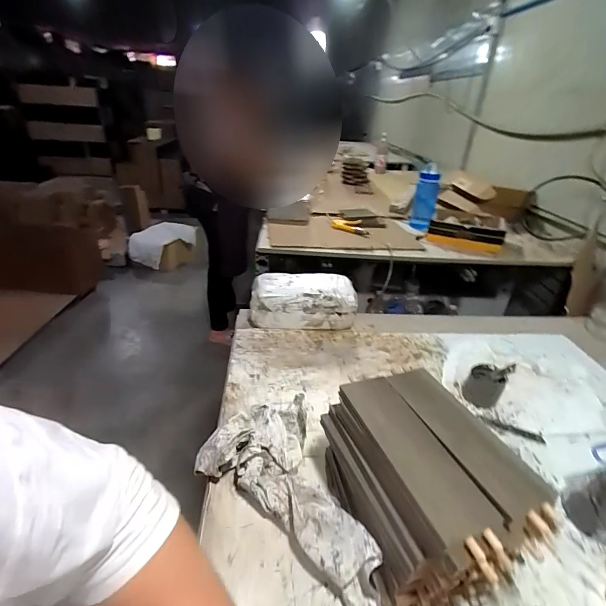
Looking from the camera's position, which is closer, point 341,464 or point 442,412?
point 442,412

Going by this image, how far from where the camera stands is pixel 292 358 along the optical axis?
31.05 inches

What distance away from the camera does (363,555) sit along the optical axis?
39.7cm

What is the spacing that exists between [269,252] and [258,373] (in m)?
0.834

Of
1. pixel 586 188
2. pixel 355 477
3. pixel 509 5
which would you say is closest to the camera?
pixel 355 477

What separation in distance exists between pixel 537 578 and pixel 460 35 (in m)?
2.418

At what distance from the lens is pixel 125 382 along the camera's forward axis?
2268 mm

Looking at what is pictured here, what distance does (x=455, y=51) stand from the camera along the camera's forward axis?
6.832 feet

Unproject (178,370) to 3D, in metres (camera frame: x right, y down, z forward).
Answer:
(-0.771, 0.419, 2.274)

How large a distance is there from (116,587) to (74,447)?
3.99 inches

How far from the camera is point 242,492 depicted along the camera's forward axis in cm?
51.3

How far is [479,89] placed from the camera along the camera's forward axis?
2080 mm

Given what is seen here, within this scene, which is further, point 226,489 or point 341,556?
point 226,489

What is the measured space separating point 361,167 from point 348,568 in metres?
2.356

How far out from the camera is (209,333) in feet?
8.337

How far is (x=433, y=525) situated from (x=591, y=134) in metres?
1.627

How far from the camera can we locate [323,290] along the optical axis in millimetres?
873

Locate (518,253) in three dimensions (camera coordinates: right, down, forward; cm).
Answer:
(88.4, -20.1, 150.1)

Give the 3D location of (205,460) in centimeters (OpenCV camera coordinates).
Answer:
(-13.7, 22.1, 51.4)

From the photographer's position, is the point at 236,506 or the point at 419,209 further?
the point at 419,209

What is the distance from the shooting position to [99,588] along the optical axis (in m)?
0.255

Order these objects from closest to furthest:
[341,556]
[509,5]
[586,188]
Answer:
[341,556], [586,188], [509,5]

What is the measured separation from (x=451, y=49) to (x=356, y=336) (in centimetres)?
211.9
